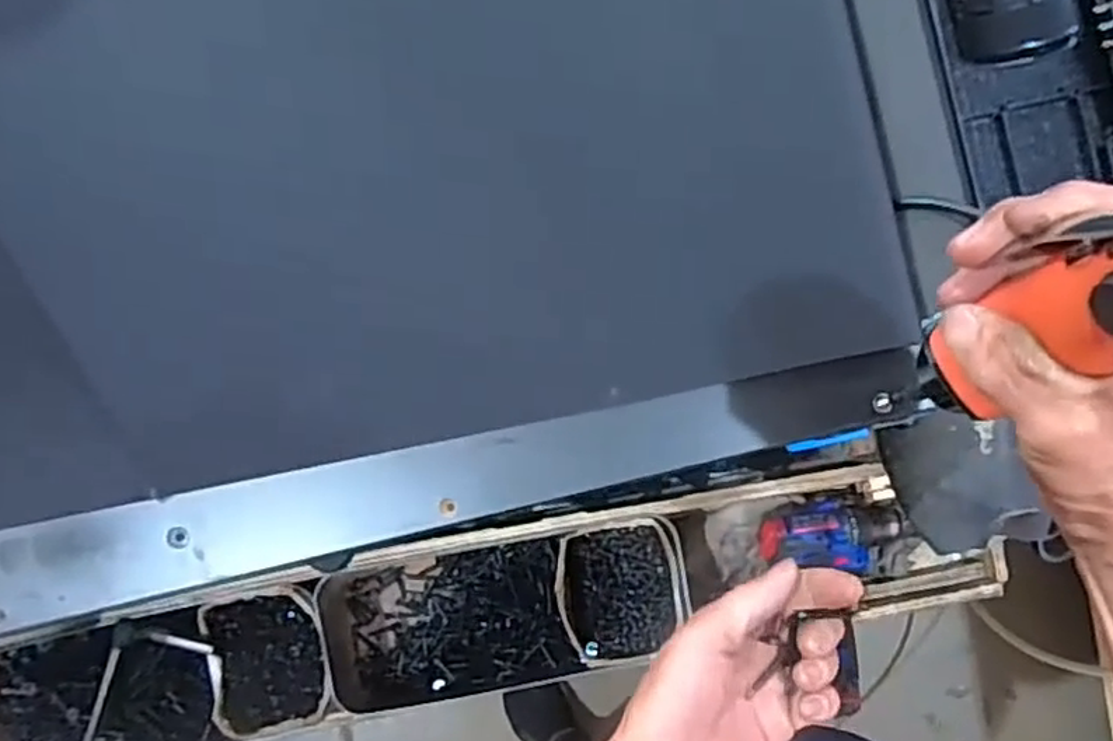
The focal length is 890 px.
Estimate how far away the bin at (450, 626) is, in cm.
80.9
